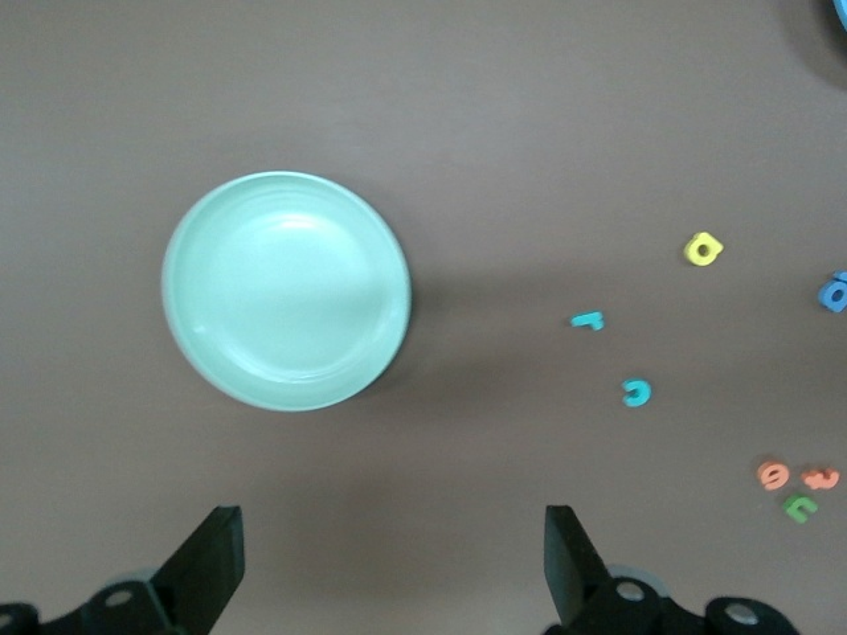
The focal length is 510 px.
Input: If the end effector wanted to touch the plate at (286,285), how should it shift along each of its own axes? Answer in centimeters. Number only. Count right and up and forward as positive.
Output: -11.0, 7.1, 27.6
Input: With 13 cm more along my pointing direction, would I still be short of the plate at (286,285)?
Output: yep
